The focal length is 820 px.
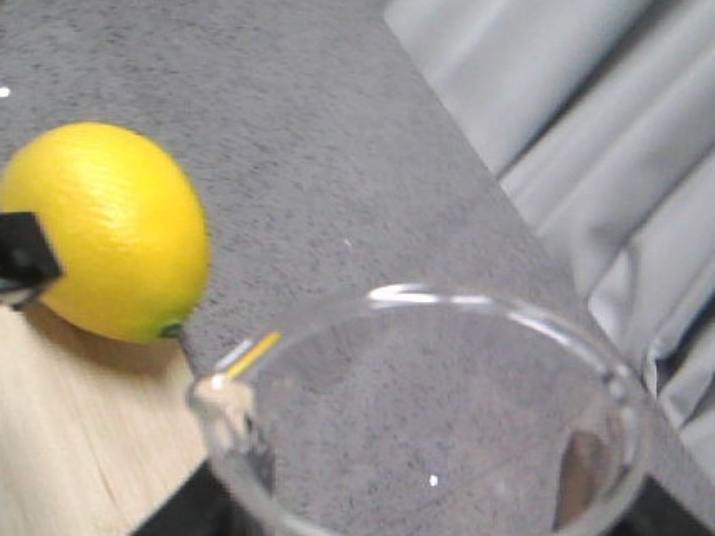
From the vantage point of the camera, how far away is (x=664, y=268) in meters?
0.537

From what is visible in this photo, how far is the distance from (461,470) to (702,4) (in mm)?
476

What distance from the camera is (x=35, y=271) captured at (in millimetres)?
197

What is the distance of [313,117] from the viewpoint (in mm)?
539

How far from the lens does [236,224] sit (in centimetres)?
43.1

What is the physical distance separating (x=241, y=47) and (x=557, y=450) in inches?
18.80

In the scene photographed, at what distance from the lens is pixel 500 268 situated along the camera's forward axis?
0.551m

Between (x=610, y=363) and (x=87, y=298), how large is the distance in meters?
0.219

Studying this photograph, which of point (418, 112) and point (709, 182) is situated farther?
point (418, 112)

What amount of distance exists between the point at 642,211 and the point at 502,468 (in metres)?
0.482

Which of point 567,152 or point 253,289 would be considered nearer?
point 253,289

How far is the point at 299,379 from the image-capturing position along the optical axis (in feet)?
0.360

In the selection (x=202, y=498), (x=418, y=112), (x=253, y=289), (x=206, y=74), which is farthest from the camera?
(x=418, y=112)

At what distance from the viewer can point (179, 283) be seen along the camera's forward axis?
0.954ft

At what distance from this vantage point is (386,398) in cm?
11.8

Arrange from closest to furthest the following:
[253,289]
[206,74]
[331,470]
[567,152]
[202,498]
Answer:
[202,498]
[331,470]
[253,289]
[206,74]
[567,152]

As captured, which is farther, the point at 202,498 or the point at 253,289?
the point at 253,289

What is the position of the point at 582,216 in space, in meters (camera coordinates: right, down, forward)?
(0.160, -0.037, 0.573)

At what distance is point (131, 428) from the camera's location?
0.988 feet

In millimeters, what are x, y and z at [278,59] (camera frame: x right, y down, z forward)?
(-53, -141, 560)

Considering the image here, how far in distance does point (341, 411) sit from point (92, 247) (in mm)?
183

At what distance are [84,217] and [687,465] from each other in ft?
1.368

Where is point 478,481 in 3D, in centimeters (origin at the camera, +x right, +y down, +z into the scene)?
(1.8, 3.1, 11.8)
